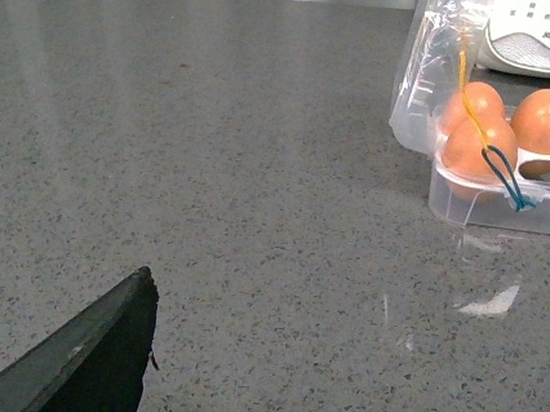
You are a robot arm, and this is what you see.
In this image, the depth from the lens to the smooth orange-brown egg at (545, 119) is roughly 32.4 centimetres.
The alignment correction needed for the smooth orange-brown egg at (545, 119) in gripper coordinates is 13.4 centimetres to the right and 6.0 centimetres down.
